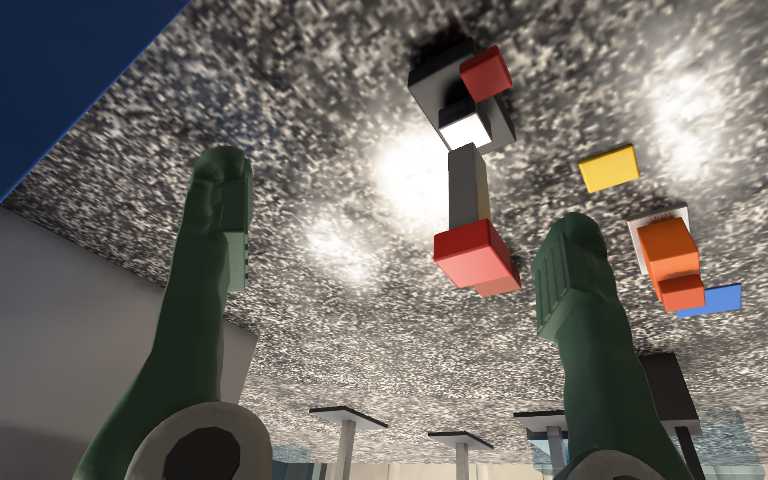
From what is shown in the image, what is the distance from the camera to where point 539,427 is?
1210mm

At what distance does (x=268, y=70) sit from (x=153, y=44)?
0.101 m

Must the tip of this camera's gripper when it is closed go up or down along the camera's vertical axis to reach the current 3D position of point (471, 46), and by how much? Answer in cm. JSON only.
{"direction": "up", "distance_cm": 14.2}

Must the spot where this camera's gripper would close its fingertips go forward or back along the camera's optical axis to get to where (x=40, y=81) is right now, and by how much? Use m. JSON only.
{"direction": "forward", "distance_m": 0.058}

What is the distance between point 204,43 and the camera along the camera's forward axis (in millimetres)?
337

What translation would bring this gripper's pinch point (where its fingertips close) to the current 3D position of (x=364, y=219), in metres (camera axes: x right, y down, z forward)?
(-0.032, -0.018, 0.371)

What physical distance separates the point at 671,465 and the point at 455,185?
224 millimetres

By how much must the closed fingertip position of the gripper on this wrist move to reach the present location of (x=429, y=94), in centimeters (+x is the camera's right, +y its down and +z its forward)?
(3.2, -11.5, 19.3)

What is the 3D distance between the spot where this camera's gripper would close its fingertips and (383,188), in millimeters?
327

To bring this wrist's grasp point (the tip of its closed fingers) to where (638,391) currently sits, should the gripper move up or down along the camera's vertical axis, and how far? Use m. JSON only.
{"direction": "down", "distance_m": 0.040}

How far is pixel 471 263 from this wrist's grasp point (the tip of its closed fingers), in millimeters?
117

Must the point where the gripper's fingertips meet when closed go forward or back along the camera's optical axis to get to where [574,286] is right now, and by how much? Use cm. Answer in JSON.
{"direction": "back", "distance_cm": 3.2}

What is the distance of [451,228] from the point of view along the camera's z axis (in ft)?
0.840

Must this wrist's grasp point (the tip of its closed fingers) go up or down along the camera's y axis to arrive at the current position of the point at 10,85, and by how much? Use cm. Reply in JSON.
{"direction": "up", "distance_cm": 6.4}

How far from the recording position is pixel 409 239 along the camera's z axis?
1.745 feet

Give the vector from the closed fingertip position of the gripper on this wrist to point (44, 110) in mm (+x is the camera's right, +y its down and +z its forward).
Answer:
(-174, -55, 55)

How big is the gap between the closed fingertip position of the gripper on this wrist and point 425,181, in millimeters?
316

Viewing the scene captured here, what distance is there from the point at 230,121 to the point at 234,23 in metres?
0.104

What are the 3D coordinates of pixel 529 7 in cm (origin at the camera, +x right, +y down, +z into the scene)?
(11.0, -17.6, 29.1)

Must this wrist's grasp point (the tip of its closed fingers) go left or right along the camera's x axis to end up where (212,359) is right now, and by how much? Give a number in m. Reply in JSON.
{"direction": "left", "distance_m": 0.037}
